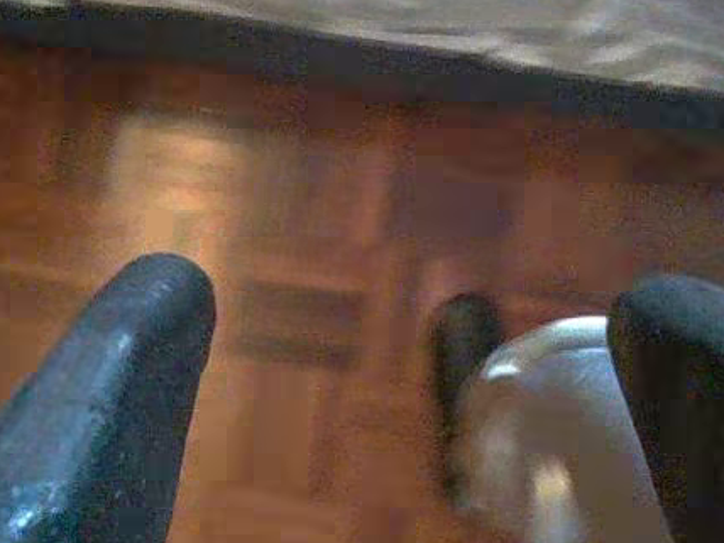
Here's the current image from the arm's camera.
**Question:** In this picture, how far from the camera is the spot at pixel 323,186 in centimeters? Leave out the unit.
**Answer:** 65.0

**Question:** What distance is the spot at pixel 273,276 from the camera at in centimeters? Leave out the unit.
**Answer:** 65.2

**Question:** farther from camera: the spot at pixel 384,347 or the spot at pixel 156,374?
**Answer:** spot at pixel 384,347

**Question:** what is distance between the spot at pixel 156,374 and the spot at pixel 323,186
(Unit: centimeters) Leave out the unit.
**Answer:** 58.3

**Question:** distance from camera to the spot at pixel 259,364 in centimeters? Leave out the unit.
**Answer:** 65.9

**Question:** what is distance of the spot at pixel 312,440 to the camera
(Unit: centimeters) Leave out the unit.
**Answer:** 66.4

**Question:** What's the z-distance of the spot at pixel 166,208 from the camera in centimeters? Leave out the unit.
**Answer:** 65.6

